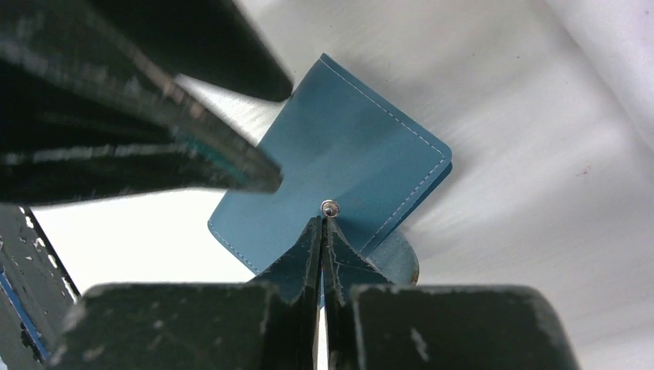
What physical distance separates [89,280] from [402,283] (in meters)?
0.225

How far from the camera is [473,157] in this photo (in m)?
0.149

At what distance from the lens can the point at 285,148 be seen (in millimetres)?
152

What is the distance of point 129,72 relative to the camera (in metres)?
0.068

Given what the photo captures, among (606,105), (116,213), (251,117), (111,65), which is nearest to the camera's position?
(111,65)

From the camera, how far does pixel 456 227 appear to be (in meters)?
0.157

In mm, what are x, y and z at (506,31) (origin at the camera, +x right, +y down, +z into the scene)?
(75, -65, 138)

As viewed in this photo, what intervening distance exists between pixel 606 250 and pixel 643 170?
3.5 centimetres

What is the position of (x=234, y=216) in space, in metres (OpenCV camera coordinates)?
(-0.045, 0.015, 0.165)

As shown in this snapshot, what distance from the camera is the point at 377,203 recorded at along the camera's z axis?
142 millimetres

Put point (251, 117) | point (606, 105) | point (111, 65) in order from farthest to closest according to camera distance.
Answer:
point (251, 117) > point (606, 105) > point (111, 65)

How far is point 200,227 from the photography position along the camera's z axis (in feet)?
0.660

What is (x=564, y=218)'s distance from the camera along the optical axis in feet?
0.467

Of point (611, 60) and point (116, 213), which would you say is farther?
point (116, 213)

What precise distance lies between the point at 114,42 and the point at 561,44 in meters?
0.155

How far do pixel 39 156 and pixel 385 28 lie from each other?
0.453 ft

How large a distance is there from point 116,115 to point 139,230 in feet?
0.526

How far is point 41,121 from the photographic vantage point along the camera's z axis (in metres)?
0.080

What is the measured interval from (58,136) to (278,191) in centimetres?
8.7

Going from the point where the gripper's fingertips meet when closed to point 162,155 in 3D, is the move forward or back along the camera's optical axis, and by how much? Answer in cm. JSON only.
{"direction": "back", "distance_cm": 5.5}

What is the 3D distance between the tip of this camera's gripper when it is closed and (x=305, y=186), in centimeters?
1.8

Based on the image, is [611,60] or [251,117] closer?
[611,60]

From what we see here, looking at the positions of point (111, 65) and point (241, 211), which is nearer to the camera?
point (111, 65)

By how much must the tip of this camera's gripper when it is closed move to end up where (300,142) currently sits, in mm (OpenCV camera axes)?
(-10, -36, 0)

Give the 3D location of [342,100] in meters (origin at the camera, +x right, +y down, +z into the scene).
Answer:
(0.007, -0.036, 0.141)

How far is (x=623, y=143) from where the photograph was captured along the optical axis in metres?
0.132

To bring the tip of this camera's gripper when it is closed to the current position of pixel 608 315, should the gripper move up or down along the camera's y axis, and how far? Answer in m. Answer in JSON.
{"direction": "down", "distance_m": 0.039}
